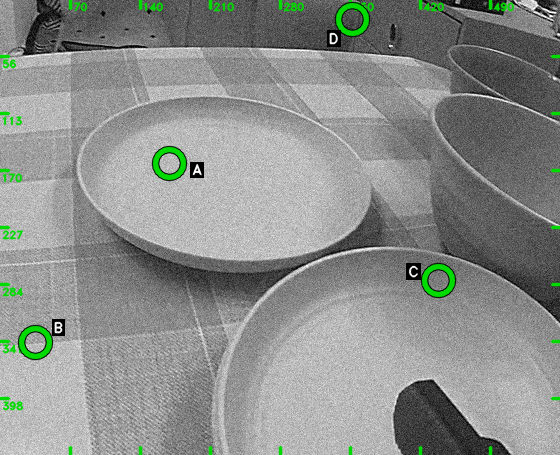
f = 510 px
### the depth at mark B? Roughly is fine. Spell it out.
twenty-three centimetres

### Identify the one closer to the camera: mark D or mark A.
mark A

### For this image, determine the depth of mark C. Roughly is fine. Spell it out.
twenty-eight centimetres

